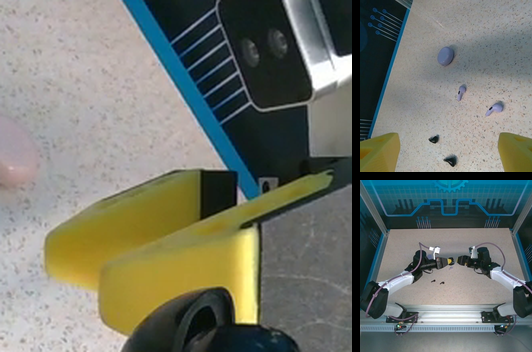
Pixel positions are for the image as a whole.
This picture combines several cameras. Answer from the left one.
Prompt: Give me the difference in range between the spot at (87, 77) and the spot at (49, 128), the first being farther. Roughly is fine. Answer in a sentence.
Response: The spot at (87, 77) is farther from the camera than the spot at (49, 128) by 3 inches.

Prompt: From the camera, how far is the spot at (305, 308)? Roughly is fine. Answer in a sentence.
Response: Along the camera's viewing axis, the spot at (305, 308) is 5 inches out.

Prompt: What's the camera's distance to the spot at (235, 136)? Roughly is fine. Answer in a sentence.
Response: The spot at (235, 136) is at a depth of 29 inches.

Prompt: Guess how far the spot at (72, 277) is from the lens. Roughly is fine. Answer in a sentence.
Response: The camera is separated from the spot at (72, 277) by 8 inches.

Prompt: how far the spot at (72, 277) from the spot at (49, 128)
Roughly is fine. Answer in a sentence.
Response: The spot at (72, 277) and the spot at (49, 128) sit about 11 inches from each other.

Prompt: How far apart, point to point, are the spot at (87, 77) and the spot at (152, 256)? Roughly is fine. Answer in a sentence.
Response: Taking depth into account, the spot at (87, 77) and the spot at (152, 256) are 17 inches apart.

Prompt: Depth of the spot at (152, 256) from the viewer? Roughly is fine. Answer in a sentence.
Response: Looking through the camera, the spot at (152, 256) is about 5 inches away.

